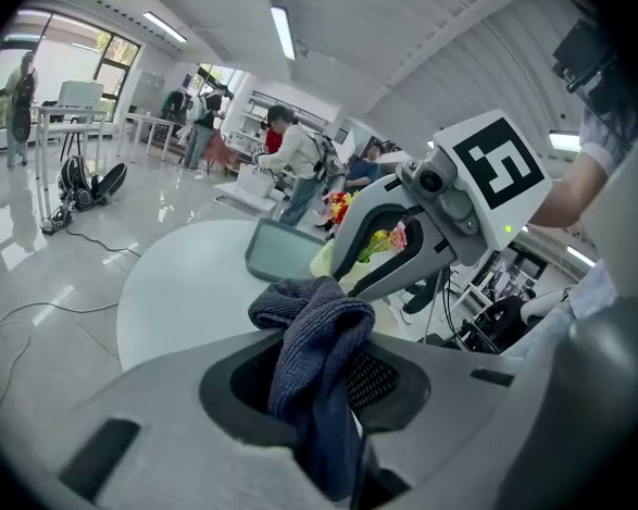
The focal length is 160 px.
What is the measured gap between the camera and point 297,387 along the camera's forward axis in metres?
0.074

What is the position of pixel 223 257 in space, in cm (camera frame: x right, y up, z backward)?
(-15.4, -0.5, -24.3)

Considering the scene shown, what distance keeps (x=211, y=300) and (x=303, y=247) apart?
0.265 m

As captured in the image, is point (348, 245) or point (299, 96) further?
point (299, 96)

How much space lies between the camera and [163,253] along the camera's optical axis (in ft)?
0.584

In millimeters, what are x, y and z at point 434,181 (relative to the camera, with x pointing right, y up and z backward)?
(85, 53, -100)

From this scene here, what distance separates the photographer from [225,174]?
2.841 metres

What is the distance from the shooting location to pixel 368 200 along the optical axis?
0.138m

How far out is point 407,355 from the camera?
67 mm

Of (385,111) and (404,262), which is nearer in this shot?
(404,262)

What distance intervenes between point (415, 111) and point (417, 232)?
3574 mm

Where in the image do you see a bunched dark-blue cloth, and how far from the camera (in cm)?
[313,345], 8.1 cm

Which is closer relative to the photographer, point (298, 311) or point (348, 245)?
point (298, 311)

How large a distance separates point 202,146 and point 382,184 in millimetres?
3446

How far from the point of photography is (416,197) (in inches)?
4.84

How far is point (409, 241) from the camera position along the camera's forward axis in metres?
0.135

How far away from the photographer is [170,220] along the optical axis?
112.5 cm

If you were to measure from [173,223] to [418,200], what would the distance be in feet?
5.528
